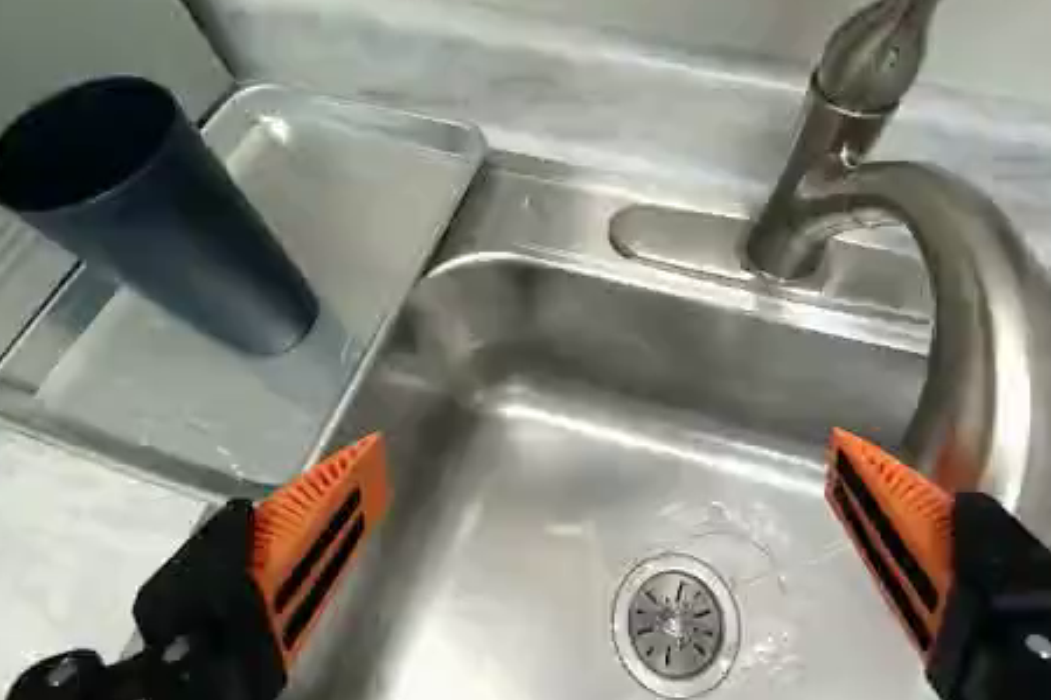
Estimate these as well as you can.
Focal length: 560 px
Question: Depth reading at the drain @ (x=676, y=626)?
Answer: Estimated at 49.8 cm.

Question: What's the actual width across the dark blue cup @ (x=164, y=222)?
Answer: Close to 8.2 cm.

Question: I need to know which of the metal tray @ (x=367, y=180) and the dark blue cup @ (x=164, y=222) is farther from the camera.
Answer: Probably the metal tray.

